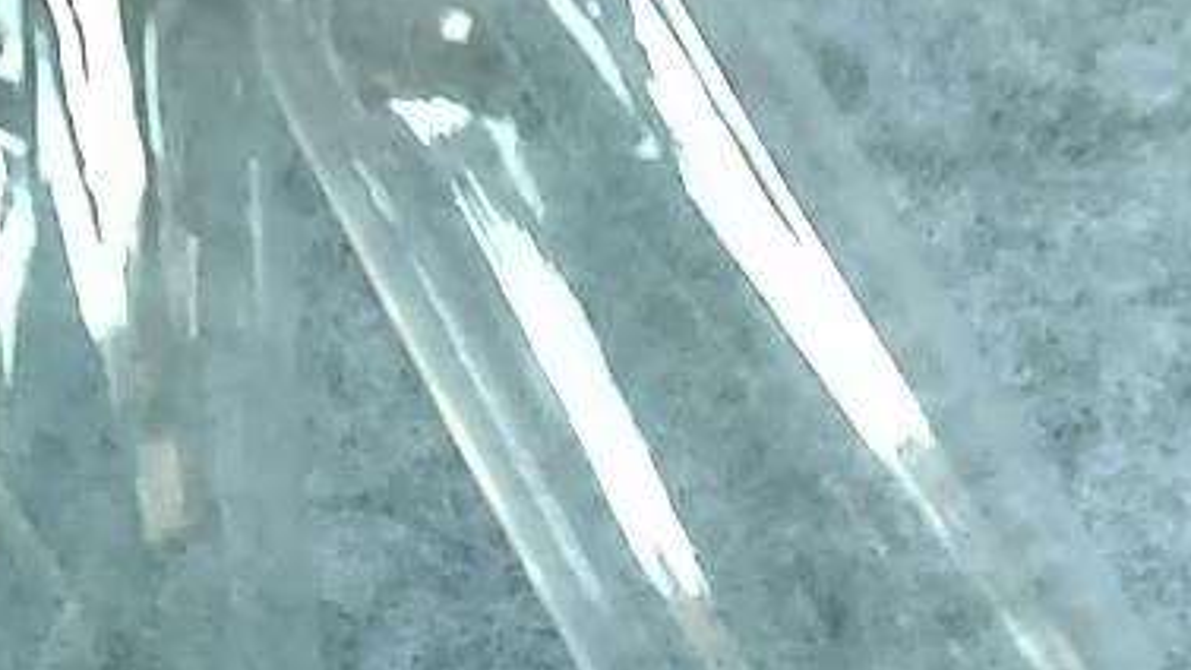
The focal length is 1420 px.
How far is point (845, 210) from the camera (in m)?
0.14
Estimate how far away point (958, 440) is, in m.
0.14
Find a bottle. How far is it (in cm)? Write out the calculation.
Pixel: (829, 595)
Endpoints: (431, 386), (858, 159)
Size in the image = sqrt((858 - 431)**2 + (386 - 159)**2) = 484 px
True size ~ 4.9 cm
Distance = focal length * true size / size in the image = 1420 * 4.9 / 484 = 14.4 cm
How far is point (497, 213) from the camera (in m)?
0.14
